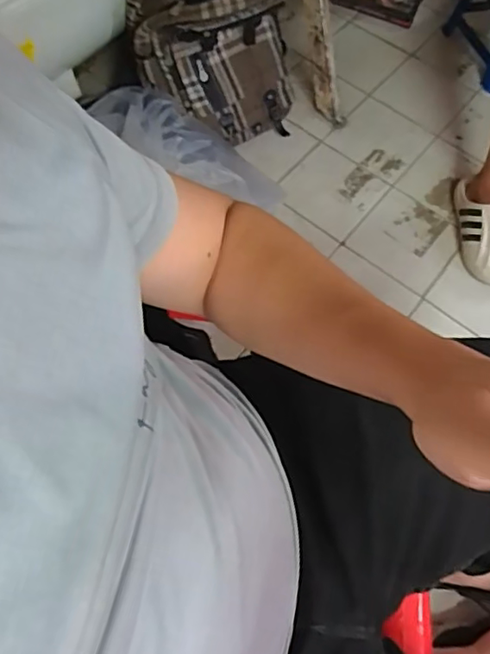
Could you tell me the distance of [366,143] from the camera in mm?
1249

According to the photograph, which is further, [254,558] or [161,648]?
[254,558]

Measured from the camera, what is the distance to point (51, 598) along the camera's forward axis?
225 mm

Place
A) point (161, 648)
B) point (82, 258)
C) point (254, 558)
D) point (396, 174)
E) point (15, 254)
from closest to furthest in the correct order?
point (15, 254)
point (82, 258)
point (161, 648)
point (254, 558)
point (396, 174)

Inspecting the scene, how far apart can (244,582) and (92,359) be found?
0.17m

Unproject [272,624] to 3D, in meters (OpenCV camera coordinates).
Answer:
(0.017, 0.174, 0.357)

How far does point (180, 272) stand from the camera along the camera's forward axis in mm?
364

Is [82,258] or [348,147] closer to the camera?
[82,258]

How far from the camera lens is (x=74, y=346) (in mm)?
246

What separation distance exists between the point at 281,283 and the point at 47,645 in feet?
0.67

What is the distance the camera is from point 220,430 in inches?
15.08

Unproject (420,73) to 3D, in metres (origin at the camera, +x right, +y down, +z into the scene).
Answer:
(0.437, -0.632, 1.353)

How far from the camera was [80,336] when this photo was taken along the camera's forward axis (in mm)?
250

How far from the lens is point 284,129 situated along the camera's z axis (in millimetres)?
1234

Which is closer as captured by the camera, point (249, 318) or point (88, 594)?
point (88, 594)

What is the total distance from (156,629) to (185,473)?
7.5 cm

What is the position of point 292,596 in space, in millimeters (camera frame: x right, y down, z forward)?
(30, 167, 377)

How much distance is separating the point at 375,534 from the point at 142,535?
216 mm

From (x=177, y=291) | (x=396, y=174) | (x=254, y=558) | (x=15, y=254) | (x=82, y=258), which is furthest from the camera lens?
(x=396, y=174)

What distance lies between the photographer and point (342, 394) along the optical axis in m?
0.48

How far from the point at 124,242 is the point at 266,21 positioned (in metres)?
0.99

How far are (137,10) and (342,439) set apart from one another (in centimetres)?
88.3

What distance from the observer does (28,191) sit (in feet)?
0.78
